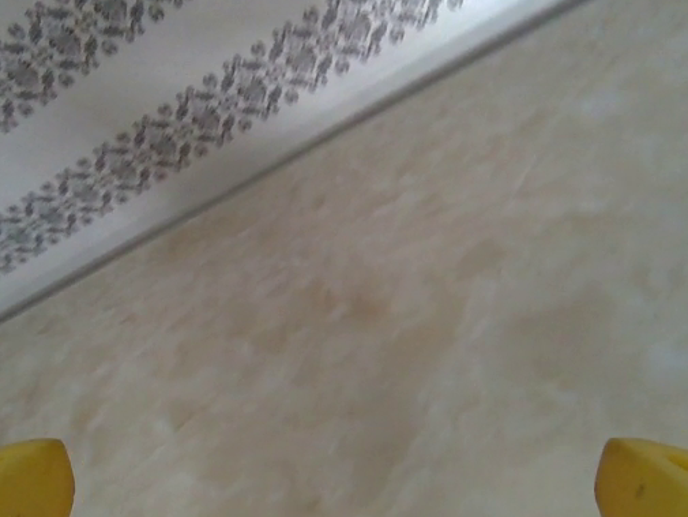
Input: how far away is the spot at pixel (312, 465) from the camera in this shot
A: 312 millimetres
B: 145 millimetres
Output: A
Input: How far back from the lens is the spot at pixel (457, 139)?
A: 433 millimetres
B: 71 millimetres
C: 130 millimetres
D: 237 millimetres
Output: A
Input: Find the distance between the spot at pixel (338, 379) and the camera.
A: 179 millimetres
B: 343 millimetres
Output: B
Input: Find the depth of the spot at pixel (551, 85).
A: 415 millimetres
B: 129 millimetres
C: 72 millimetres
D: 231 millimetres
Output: A
